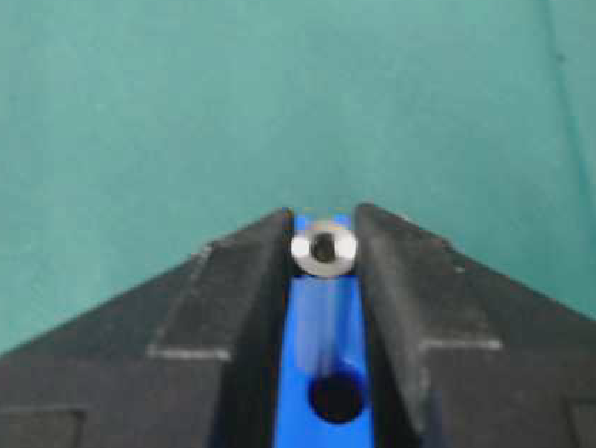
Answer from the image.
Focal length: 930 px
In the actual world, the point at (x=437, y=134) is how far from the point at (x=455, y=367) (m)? 0.170 meters
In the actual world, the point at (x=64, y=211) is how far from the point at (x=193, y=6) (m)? 0.069 meters
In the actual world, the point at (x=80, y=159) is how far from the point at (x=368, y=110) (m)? 0.078 meters
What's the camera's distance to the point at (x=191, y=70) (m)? 0.256 meters
